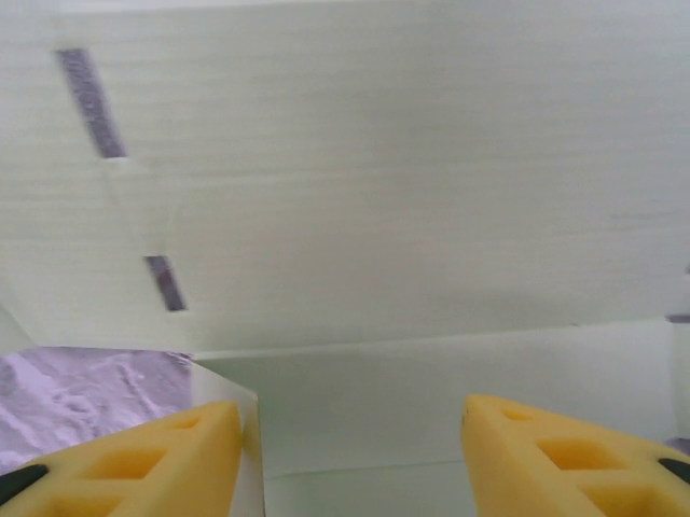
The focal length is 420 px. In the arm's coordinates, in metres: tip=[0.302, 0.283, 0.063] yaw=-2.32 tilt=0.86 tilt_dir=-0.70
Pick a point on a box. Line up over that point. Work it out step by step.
Box: at (389, 209)
Spot straight below the gripper: (357, 424)
Gap right in the picture ≈ 0.010 m
Gap up in the picture ≈ 0.044 m
Picture right, in the arm's axes = (cos(yaw), sin(yaw)) = (cos(-2.32), sin(-2.32)) = (-0.681, -0.732)
Picture up, in the arm's axes = (-sin(yaw), cos(yaw)) = (0.732, -0.681)
Move = gap right × picture right + gap up × picture up = 0.010 × (-0.681, -0.732) + 0.044 × (0.732, -0.681) = (0.025, -0.037) m
Target = tip + move = (0.302, 0.283) + (0.025, -0.037) = (0.327, 0.246) m
Distance to move = √(0.025² + (-0.037)²) = 0.045 m
Lined up to begin with (within 0.02 m)? 0.045 ≥ 0.02, so no
